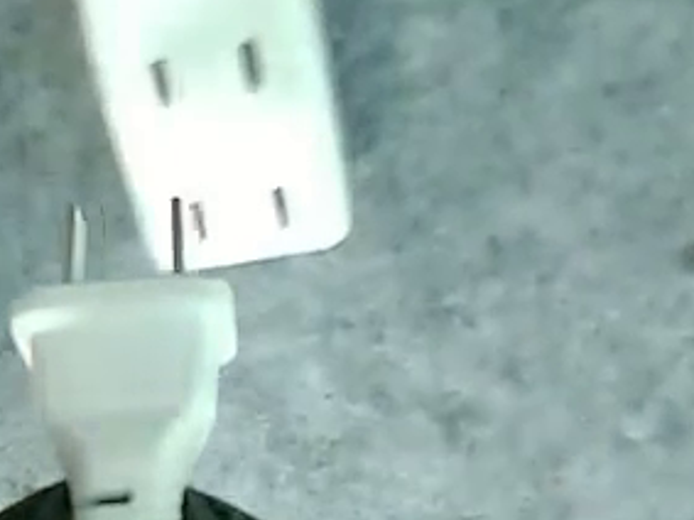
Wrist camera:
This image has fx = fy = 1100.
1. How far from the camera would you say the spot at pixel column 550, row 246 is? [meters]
0.180 m
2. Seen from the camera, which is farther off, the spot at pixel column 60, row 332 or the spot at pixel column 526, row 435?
The spot at pixel column 526, row 435
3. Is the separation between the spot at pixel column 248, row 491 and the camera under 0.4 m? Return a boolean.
True
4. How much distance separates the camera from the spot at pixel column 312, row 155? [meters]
0.155 m
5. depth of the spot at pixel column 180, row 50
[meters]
0.148 m
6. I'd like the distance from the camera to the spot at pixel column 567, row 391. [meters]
0.192 m
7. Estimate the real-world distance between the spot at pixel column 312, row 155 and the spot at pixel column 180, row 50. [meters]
0.023 m
